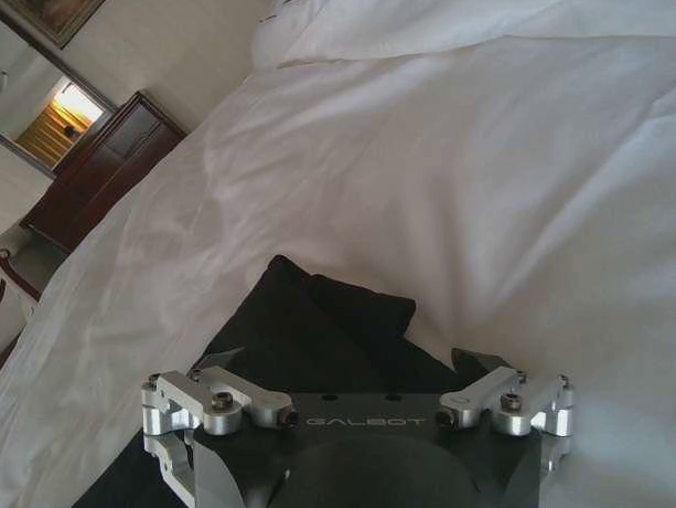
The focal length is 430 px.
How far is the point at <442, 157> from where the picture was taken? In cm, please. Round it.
About 28 centimeters.
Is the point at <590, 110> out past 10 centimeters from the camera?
yes
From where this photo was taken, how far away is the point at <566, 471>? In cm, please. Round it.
About 14 centimeters.
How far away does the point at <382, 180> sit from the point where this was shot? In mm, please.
The depth is 314 millimeters.
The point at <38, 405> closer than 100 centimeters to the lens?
yes
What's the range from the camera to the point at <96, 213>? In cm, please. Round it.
I'd estimate 289 centimeters.
